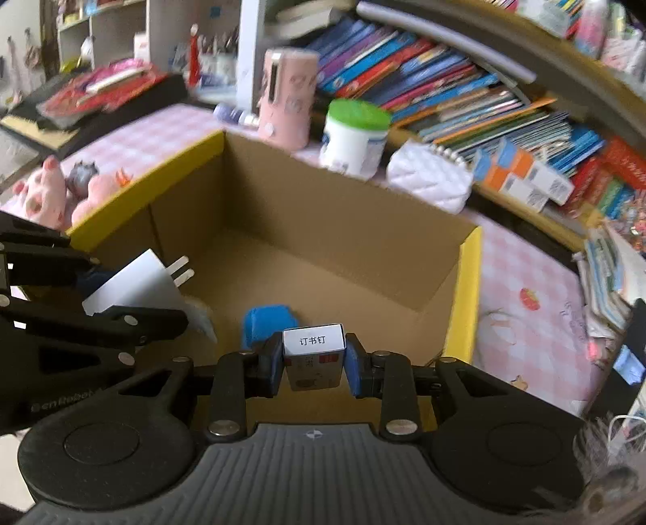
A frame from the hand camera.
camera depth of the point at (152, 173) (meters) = 0.19
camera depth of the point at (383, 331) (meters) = 0.27
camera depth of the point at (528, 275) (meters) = 0.36
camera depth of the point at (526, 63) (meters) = 0.33
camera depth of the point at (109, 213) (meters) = 0.17
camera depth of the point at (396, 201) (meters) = 0.22
